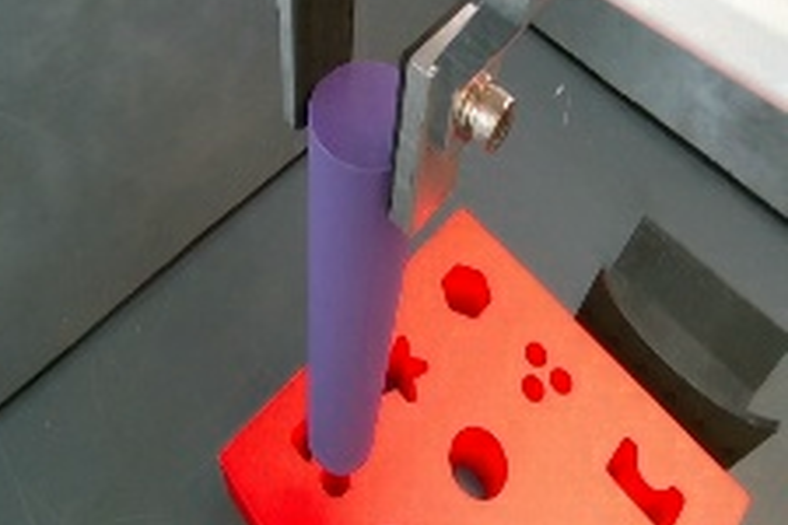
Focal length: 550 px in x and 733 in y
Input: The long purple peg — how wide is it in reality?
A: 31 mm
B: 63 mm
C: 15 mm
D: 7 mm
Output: A: 31 mm
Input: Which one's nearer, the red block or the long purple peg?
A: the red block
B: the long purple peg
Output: B: the long purple peg
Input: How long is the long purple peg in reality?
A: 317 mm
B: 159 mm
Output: B: 159 mm
